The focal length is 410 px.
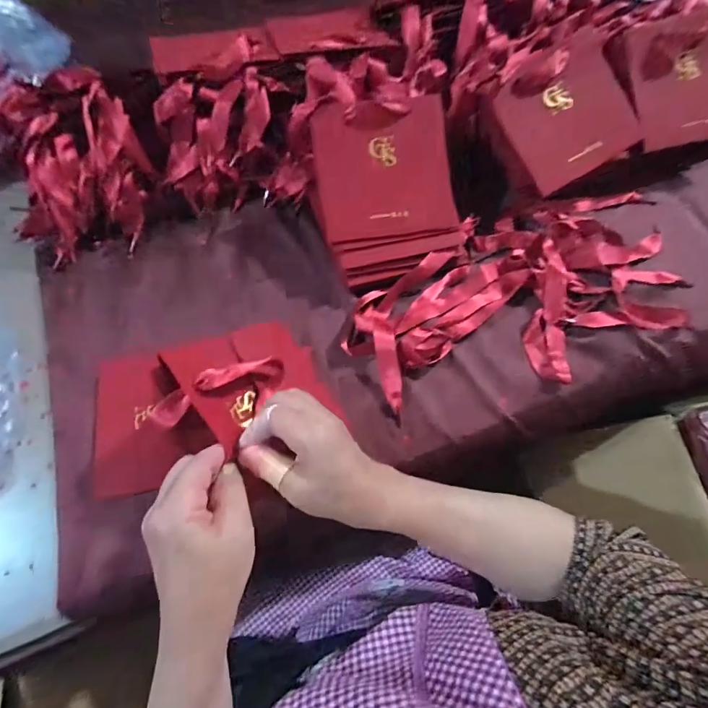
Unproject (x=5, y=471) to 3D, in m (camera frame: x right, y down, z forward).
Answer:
(-0.337, 0.114, 0.393)

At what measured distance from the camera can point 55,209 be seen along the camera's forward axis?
43.7 centimetres

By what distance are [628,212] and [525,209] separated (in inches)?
5.50

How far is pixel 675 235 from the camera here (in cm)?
50.7

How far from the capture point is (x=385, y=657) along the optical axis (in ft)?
0.978

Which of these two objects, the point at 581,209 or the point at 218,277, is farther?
the point at 581,209

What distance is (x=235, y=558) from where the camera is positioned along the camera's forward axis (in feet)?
0.843

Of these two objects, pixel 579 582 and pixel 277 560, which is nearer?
pixel 579 582

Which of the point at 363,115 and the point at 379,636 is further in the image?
the point at 363,115

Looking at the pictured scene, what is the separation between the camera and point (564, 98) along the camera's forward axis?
46.1cm

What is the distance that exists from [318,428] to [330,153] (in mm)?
294

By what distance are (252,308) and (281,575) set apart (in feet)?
1.104

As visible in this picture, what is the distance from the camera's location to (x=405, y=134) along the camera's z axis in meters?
0.431

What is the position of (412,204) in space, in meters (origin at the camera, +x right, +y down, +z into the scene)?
(0.063, -0.161, 0.437)

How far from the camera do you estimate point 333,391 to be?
416 millimetres

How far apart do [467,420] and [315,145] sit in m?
0.325

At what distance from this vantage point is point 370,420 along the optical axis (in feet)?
1.346

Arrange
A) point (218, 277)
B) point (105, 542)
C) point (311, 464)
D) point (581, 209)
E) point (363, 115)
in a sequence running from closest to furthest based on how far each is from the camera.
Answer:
point (311, 464) → point (105, 542) → point (363, 115) → point (218, 277) → point (581, 209)

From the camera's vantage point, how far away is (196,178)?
0.478 m

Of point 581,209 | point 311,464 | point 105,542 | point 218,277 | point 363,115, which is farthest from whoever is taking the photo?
point 581,209

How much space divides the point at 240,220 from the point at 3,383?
306mm

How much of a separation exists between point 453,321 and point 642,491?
0.354m

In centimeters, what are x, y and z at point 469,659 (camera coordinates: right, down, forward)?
(7.2, 19.0, 25.3)
